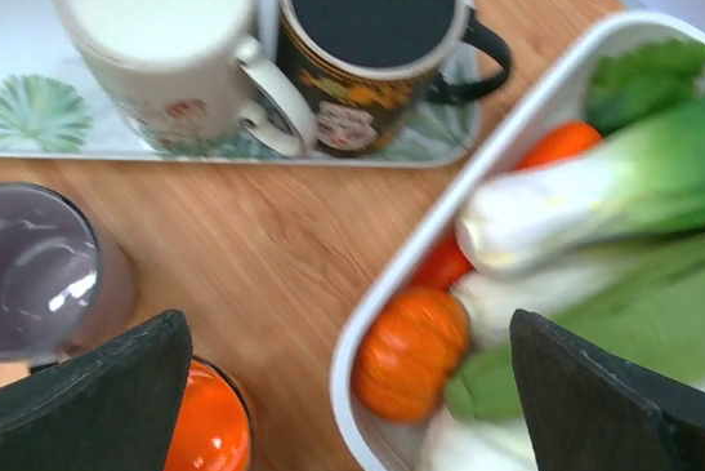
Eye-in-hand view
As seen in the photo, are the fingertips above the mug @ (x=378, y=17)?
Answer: No.
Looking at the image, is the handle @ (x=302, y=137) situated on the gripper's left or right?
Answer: My answer: left.
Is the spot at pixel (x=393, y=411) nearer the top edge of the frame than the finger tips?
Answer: No.
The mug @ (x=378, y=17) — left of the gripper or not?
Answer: no
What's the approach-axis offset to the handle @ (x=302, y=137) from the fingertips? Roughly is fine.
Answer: Around 18cm forward.
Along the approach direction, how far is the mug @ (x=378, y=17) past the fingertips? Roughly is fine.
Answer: 20cm or so.
